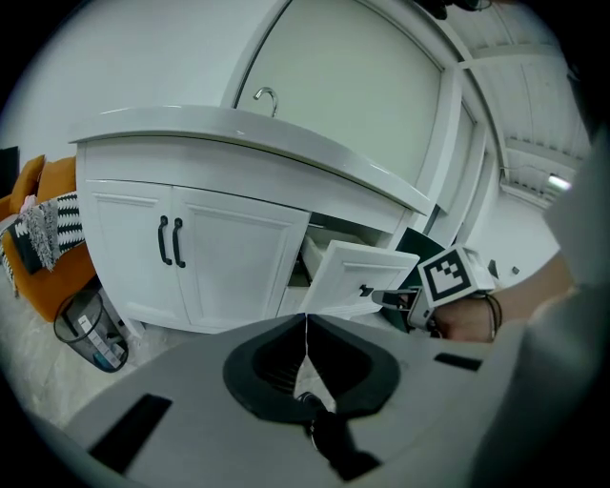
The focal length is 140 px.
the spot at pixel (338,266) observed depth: 249 mm
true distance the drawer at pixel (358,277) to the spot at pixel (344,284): 34 mm
